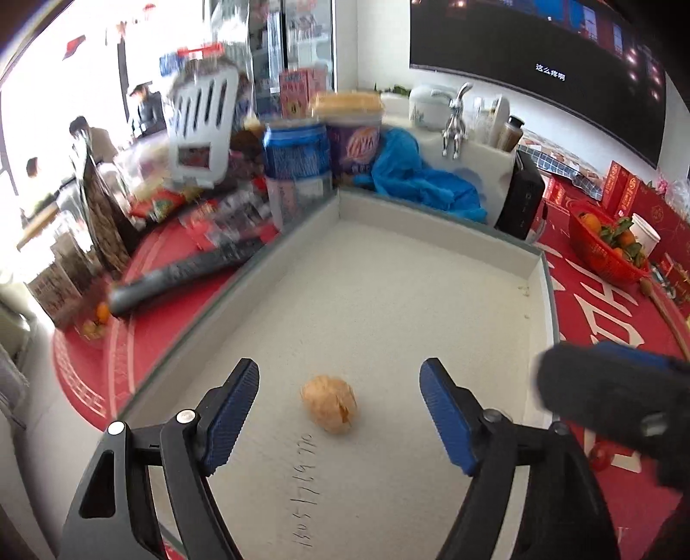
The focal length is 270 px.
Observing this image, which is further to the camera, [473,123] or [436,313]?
[473,123]

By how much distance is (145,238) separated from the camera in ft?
0.926

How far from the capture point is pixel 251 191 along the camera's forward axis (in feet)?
0.907

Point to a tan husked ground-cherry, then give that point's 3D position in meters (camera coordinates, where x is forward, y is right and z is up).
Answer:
[330,403], at (0.120, -0.004, -0.052)

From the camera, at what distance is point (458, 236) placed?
8.44 inches

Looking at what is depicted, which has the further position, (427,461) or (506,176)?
(506,176)

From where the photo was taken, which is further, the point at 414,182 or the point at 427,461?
the point at 414,182

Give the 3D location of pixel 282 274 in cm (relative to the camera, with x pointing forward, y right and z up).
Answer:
(19.9, -4.3, 1.5)

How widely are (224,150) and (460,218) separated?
0.232m

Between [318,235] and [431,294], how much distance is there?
0.110 meters

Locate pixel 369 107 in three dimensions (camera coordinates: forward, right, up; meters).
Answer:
(0.203, 0.029, 0.176)

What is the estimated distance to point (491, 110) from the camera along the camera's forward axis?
20.0 centimetres

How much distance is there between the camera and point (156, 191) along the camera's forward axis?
0.293 metres

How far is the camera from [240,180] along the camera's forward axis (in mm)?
299

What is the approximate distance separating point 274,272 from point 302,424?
10.9 centimetres

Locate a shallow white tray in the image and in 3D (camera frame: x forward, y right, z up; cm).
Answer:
[388,267], at (21.6, 4.1, 2.2)

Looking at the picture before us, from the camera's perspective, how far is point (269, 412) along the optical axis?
0.133 metres

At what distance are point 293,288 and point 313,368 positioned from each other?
0.230ft

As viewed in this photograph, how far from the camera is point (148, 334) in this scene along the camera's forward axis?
0.175 m
